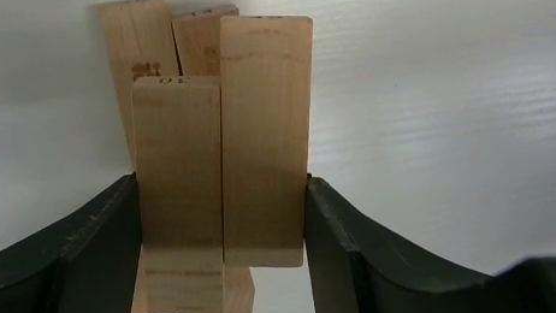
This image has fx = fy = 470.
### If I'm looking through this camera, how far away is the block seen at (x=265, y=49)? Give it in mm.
129 millimetres.

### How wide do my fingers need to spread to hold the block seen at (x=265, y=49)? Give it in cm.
2.4 centimetres.

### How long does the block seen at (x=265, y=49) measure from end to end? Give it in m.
0.075 metres.

